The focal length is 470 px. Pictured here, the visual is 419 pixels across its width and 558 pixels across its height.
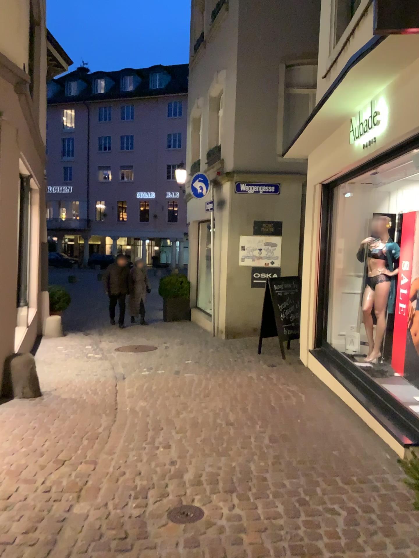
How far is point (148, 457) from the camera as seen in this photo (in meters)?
3.36

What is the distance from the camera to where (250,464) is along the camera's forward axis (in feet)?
10.6

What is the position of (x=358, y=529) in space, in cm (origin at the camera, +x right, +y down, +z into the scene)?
(77, 133, 241)

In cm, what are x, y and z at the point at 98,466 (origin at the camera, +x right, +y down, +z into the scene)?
(-76, 133, 319)

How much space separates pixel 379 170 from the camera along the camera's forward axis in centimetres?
472

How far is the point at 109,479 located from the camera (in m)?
3.00

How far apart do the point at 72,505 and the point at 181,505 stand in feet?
2.04

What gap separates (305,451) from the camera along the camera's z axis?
11.3 ft

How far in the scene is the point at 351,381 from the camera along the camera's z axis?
4992 mm

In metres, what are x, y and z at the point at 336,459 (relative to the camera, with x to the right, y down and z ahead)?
(0.90, 1.32, 3.29)

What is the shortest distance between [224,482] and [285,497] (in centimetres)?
41

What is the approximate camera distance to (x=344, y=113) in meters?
4.36

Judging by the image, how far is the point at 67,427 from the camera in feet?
12.9

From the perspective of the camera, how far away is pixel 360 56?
3105 mm
